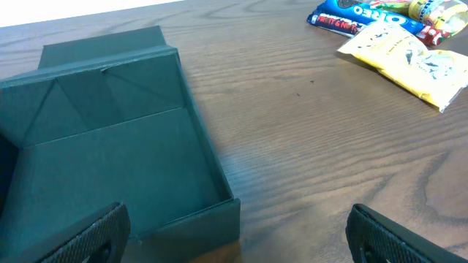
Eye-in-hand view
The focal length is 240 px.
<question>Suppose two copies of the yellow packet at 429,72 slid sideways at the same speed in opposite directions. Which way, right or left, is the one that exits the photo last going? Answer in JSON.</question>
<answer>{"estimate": "left"}</answer>
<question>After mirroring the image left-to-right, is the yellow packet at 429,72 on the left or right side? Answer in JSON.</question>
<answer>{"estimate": "left"}</answer>
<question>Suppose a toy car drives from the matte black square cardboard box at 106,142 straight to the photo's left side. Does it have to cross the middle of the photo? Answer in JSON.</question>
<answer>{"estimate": "no"}</answer>
